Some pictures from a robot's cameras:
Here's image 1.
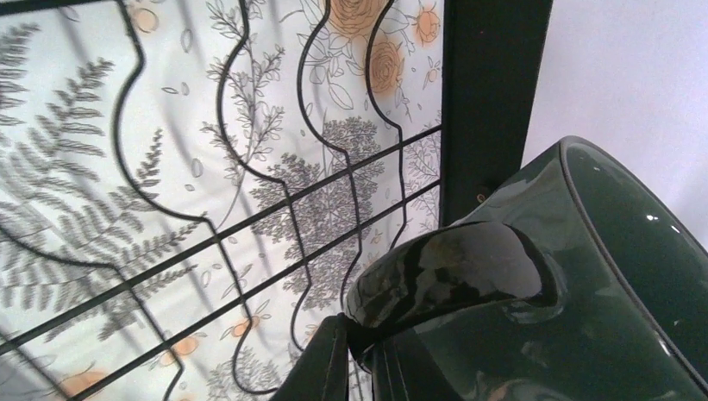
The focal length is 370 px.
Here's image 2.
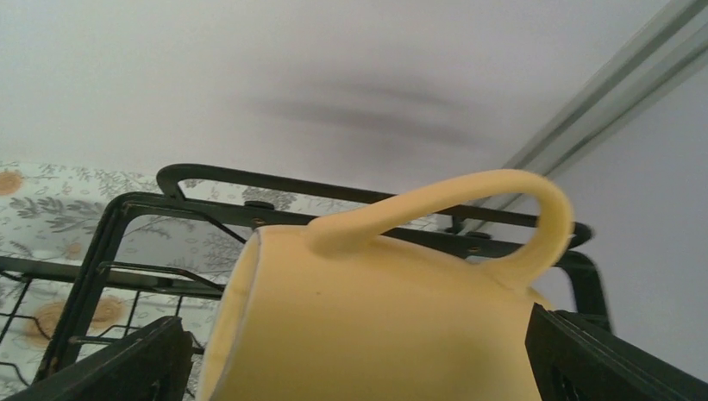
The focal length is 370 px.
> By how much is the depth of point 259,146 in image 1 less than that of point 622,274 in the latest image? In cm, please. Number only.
8.1
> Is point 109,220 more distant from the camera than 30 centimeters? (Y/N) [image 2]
N.
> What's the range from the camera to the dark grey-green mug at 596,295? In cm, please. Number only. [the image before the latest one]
6.9
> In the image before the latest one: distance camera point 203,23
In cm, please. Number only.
14.0
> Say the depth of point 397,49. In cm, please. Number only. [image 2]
24.8
